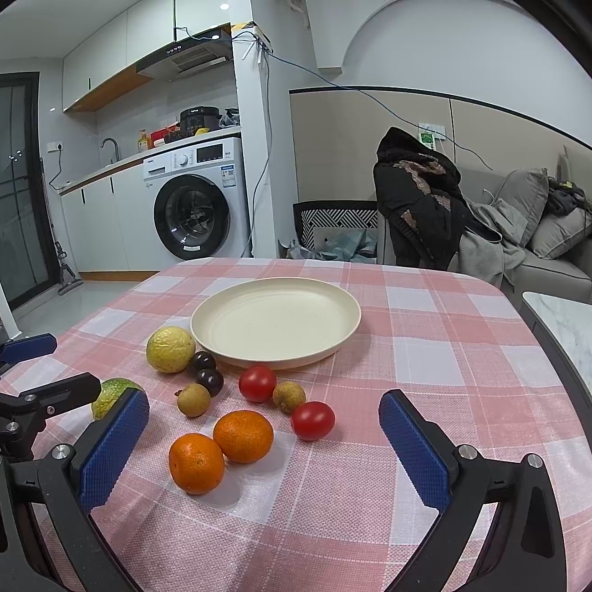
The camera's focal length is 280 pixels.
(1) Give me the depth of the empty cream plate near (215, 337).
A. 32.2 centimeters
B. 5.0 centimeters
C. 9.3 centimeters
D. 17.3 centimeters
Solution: A. 32.2 centimeters
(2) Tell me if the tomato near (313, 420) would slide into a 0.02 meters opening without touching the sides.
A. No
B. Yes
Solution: A. No
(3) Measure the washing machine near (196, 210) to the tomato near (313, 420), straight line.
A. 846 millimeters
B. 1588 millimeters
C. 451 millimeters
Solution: B. 1588 millimeters
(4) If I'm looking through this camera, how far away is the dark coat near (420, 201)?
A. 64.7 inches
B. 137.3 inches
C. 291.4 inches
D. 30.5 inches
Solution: D. 30.5 inches
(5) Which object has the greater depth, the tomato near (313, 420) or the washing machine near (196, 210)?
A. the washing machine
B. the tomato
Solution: A. the washing machine
